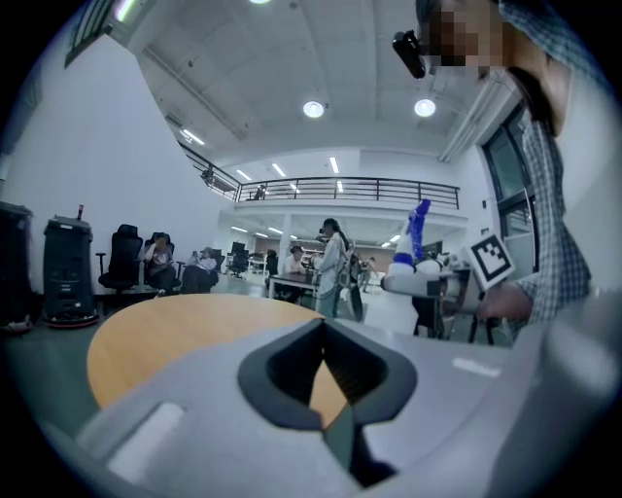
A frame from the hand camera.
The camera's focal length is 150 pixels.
Let me know whether the spot at (x=245, y=263) is farther from the camera than 3 m. Answer: yes
Camera-to-spot at (x=251, y=287) range? Answer: 3.74 m
Say which is more distant from the camera: the spot at (x=328, y=314) or the spot at (x=257, y=281). Answer: the spot at (x=257, y=281)
Which has the lower depth value, the spot at (x=234, y=283) or the spot at (x=225, y=291)? Answer: the spot at (x=225, y=291)
If I drew a straight line from the spot at (x=219, y=308) to the spot at (x=234, y=283), how long would it be? Answer: 3.77 m
Give me the depth of the spot at (x=219, y=308). Answer: 0.55 m
